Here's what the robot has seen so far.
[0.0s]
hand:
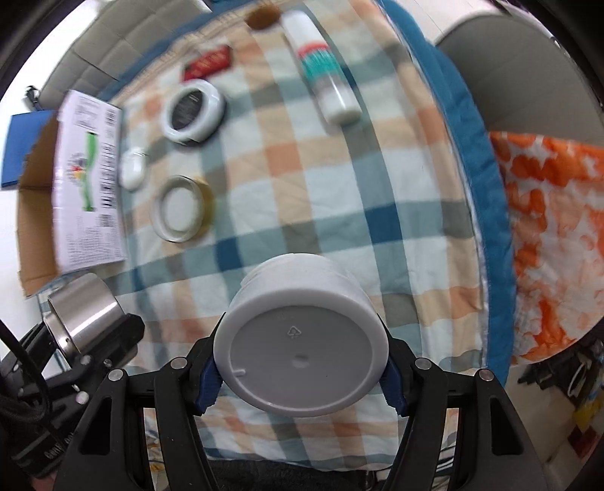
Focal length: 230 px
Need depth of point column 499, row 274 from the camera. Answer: Its depth is about 0.136 m.
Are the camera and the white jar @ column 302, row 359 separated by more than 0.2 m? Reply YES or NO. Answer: NO
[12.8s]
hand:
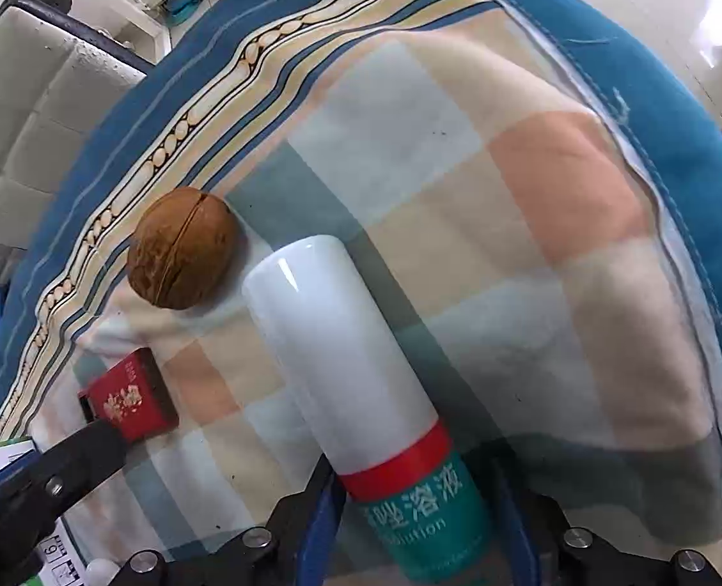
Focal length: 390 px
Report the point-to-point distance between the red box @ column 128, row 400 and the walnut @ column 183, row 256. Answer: roughly 0.081 m
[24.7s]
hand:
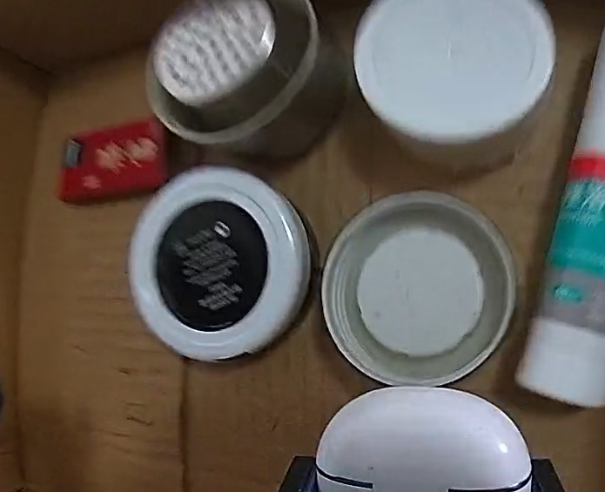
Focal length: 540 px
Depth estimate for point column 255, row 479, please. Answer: The camera is 0.206 m from point column 255, row 479.
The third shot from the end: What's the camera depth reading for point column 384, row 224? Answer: Its depth is about 0.157 m.
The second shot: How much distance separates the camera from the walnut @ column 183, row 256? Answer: Roughly 0.108 m.
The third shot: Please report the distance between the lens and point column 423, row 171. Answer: 0.198 m, roughly.
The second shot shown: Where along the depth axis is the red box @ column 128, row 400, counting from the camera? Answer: Close to 0.144 m.
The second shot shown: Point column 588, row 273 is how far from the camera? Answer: Around 0.071 m.
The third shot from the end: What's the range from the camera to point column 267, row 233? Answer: It's about 0.174 m away.
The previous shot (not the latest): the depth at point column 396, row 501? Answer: It's roughly 0.082 m from the lens.
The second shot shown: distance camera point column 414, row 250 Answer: 0.092 m, roughly.
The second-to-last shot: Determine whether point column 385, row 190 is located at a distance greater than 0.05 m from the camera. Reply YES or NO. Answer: YES
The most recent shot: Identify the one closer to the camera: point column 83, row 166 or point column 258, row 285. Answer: Pretty sure it's point column 258, row 285.
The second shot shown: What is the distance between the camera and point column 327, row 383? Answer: Close to 0.086 m.
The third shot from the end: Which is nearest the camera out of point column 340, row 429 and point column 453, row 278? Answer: That's point column 453, row 278.
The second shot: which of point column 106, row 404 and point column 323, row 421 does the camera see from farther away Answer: My answer is point column 106, row 404.
